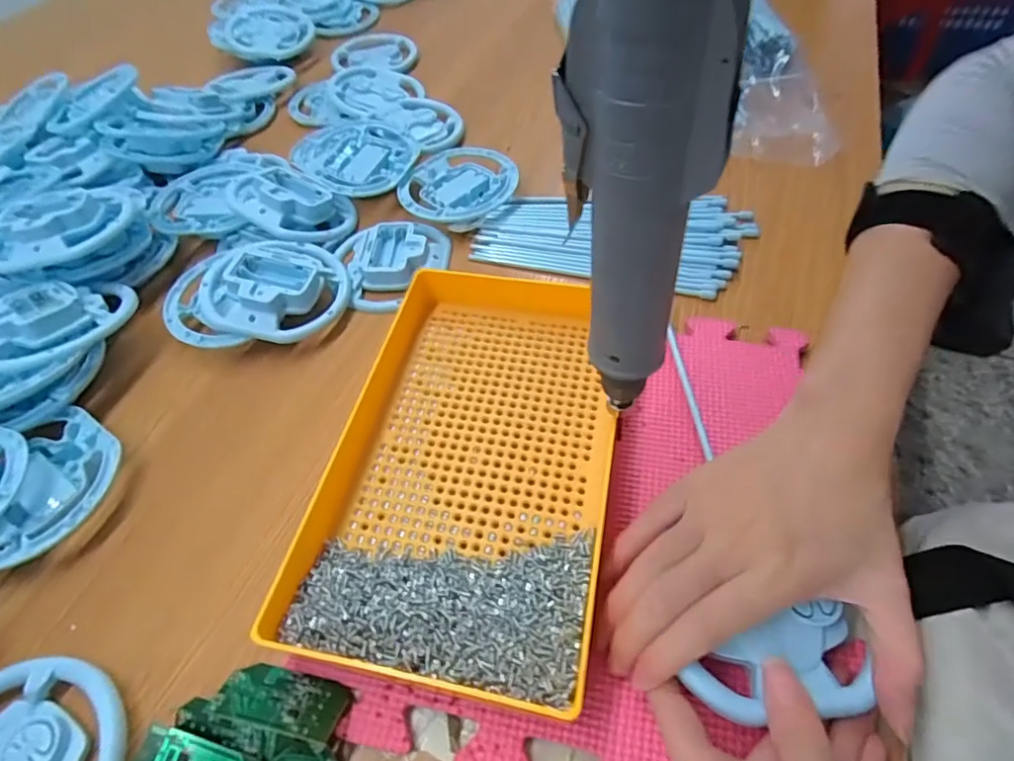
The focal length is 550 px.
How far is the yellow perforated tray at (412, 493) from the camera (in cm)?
31.3
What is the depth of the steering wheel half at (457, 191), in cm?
48.7
